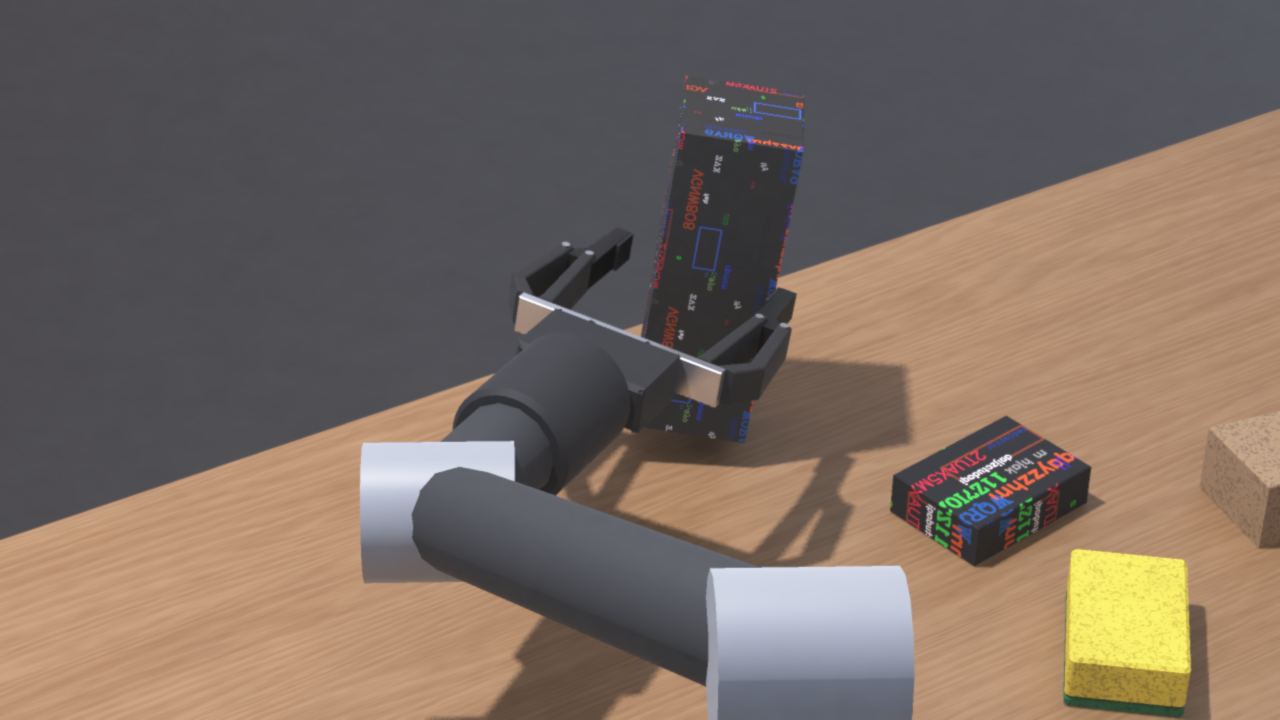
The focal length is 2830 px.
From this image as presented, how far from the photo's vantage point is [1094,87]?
3943 mm

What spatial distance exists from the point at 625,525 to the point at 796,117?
0.446 metres

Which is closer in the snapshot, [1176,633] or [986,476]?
[1176,633]

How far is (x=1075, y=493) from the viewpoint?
1.623 meters

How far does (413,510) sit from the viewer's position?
1336 mm

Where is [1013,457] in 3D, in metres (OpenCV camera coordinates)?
(0.215, 0.056, 1.627)

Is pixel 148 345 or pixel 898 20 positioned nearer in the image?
pixel 148 345

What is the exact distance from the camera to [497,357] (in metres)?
3.350

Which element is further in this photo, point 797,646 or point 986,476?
point 986,476

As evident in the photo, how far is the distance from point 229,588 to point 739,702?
570mm

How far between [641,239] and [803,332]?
1806 millimetres

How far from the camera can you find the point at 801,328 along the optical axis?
1.786 m

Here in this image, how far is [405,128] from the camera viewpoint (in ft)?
12.497

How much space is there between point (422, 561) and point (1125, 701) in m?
0.392

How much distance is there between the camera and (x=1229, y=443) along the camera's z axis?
1.615 meters

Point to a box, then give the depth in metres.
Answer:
(990, 490), 1.600 metres

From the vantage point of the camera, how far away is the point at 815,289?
1.825 m

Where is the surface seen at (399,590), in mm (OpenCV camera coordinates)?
(-133, 127, 1558)
